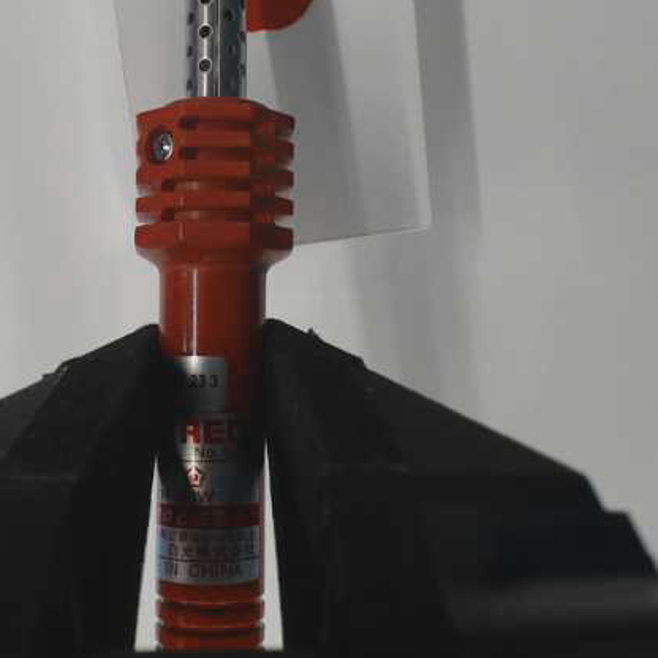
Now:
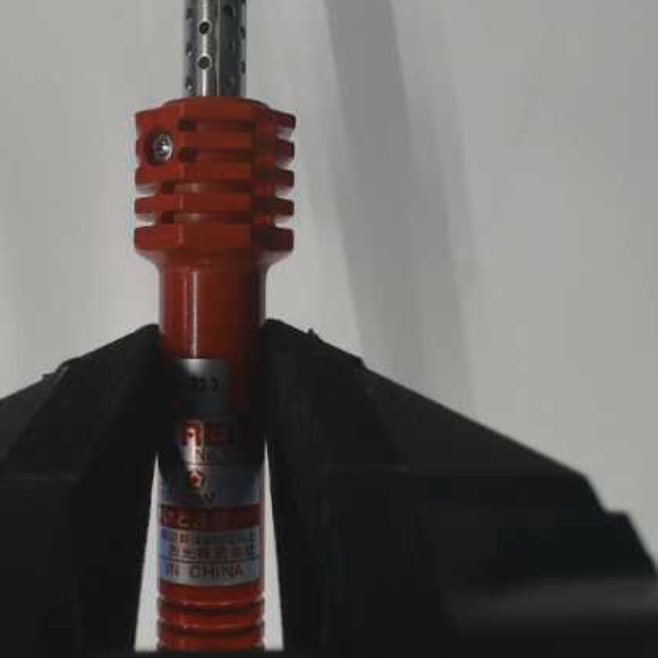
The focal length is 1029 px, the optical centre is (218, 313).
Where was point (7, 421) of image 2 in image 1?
on the gripper
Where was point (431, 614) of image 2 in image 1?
on the gripper
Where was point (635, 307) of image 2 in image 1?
hidden
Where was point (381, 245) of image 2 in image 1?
hidden
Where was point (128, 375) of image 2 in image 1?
on the gripper
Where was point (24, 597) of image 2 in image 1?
on the gripper
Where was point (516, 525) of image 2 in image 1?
on the gripper
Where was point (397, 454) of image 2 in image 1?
on the gripper
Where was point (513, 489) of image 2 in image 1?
on the gripper
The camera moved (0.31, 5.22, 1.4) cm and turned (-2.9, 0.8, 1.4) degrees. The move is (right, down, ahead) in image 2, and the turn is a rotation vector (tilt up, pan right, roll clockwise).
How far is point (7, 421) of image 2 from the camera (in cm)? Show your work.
Match in image 1: it moves with the camera, so can't triangulate
Estimated depth ≈ 10.4 cm
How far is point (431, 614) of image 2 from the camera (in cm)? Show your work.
Match in image 1: it moves with the camera, so can't triangulate
Estimated depth ≈ 7.1 cm
